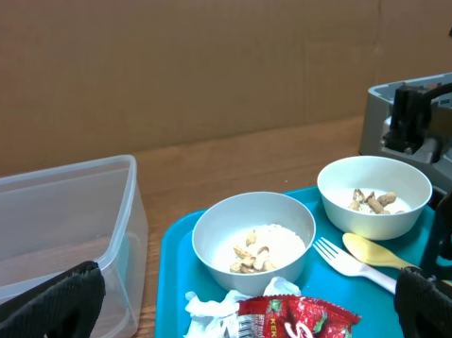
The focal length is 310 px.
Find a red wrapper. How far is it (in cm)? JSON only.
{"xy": [282, 316], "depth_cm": 19.3}
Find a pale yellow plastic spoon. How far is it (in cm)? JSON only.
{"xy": [370, 253], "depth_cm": 30.8}
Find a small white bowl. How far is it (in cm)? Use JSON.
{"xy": [368, 173], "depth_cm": 39.6}
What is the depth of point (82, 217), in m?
0.373
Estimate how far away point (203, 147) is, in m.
0.591
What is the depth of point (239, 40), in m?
0.541
